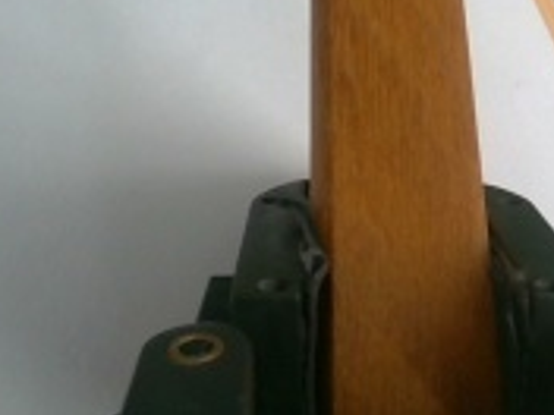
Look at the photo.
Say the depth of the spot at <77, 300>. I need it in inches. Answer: ~8.5 inches
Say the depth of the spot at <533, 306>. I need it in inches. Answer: ~3.0 inches
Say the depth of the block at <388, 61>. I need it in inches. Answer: ~4.0 inches
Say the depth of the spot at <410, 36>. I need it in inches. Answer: ~4.2 inches
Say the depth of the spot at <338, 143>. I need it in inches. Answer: ~3.7 inches
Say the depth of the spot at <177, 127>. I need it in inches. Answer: ~10.1 inches
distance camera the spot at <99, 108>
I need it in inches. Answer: ~9.6 inches
